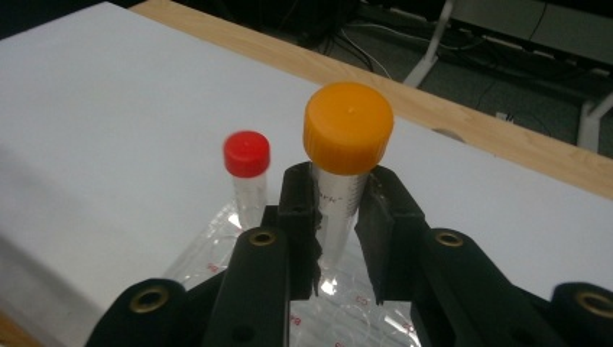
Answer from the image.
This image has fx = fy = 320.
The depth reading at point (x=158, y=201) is 10.5 inches.
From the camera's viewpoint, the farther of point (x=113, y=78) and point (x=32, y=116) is point (x=113, y=78).
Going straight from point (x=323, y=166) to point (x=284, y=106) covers 12.0 inches.
